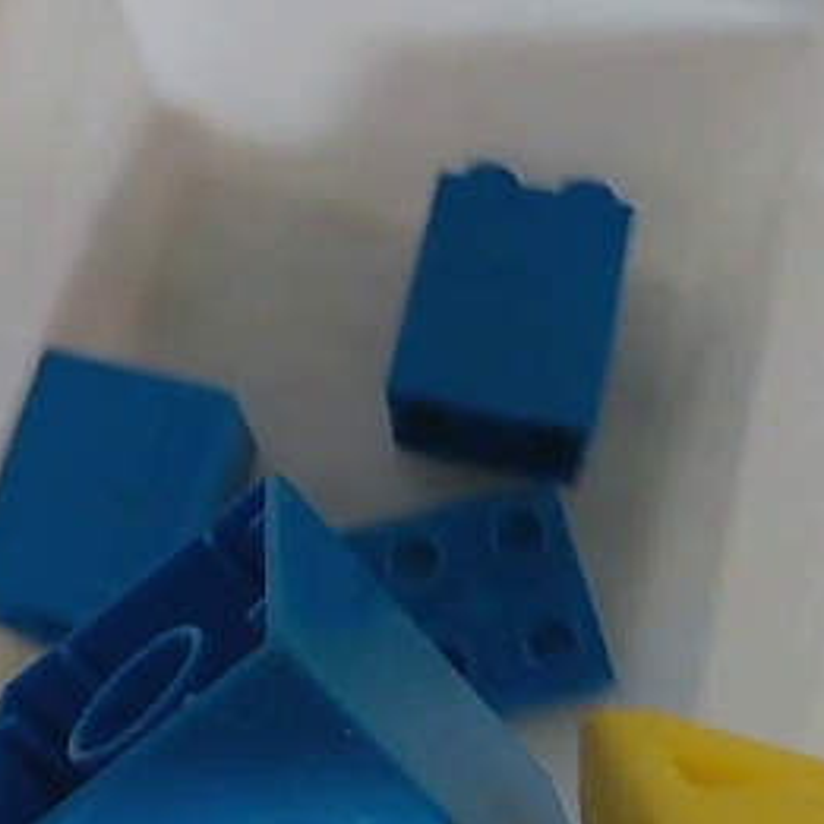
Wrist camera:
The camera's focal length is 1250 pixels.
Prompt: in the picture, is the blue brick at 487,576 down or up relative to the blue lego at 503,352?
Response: Down

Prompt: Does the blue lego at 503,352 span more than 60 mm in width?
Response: No

